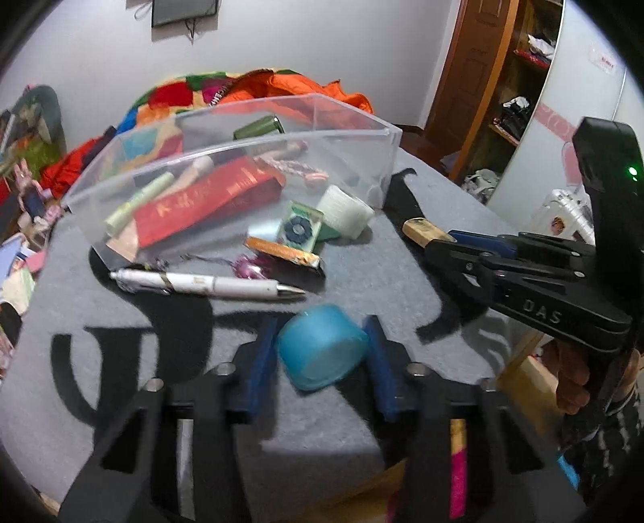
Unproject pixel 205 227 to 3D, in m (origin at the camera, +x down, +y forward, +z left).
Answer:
(-0.024, 0.165, 0.085)

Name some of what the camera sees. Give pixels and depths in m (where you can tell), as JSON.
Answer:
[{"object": "red packet", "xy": [201, 203], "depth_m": 0.149}, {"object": "blue tape roll", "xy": [322, 347], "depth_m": 0.092}, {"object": "clear plastic bin", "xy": [362, 133]}, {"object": "white pen", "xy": [209, 284], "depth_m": 0.135}, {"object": "pink charm", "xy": [250, 268], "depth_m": 0.152}]

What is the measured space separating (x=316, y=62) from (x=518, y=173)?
1.50 metres

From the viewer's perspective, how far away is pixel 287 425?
9.4 cm

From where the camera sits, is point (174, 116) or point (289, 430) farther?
point (174, 116)

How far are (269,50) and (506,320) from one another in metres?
1.82

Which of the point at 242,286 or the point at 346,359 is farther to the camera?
the point at 242,286

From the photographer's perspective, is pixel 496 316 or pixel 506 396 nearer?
pixel 506 396

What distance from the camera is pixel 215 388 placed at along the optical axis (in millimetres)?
66

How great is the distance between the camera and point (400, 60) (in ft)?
4.93

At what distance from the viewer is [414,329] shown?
0.449 ft

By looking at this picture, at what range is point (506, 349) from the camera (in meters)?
0.12

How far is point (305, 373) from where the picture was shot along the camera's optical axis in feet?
0.32

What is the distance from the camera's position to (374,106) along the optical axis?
184.8cm

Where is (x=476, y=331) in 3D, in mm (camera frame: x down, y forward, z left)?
(47, 135, -102)

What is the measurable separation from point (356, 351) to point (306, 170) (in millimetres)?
122

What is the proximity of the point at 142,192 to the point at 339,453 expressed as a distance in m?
0.18

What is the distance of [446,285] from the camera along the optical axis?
0.539 ft
